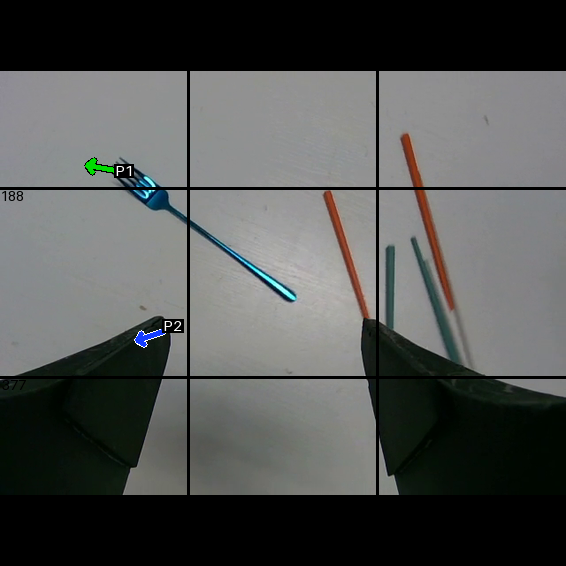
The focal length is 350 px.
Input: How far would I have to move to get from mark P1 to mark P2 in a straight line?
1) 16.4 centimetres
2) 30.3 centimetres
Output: 2
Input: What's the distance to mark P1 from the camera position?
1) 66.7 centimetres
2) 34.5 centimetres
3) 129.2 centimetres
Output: 2
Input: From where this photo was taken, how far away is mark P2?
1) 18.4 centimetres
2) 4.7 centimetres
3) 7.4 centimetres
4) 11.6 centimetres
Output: 4
